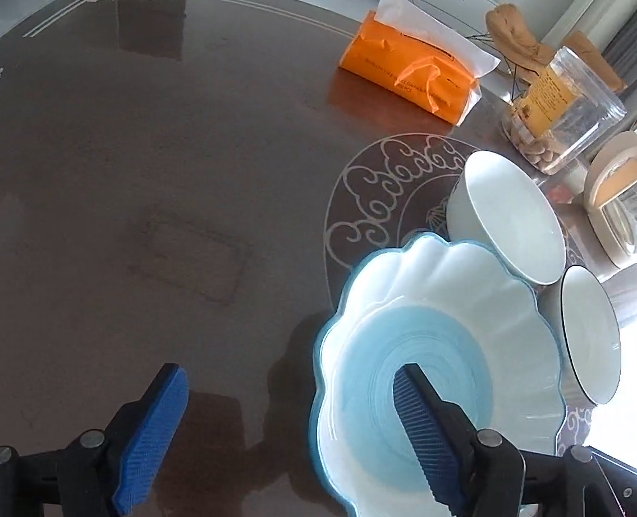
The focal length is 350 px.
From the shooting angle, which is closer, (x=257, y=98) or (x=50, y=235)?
(x=50, y=235)

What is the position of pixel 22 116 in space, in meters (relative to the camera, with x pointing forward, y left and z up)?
(0.192, 0.245, 0.127)

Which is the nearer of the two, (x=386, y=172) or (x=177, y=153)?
(x=177, y=153)

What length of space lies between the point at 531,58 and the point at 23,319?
201.3 cm

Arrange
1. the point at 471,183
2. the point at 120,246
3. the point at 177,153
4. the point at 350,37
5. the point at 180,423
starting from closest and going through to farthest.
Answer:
1. the point at 180,423
2. the point at 120,246
3. the point at 177,153
4. the point at 471,183
5. the point at 350,37

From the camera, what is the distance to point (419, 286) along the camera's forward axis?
0.20 meters

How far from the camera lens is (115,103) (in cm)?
22.5

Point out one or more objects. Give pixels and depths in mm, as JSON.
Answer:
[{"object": "worktop", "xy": [71, 185], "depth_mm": 184}]

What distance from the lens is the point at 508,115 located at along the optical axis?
1.277 feet

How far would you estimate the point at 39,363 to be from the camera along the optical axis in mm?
135

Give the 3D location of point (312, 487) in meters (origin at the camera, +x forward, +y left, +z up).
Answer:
(0.156, 0.001, -0.122)

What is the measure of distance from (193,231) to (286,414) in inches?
4.72

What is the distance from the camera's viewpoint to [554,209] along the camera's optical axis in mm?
361

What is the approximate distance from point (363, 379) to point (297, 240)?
0.10m

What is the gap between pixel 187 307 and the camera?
178 mm

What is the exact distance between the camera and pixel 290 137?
0.847 ft

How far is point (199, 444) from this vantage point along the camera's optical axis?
149 millimetres

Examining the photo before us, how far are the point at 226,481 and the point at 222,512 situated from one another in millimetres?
18
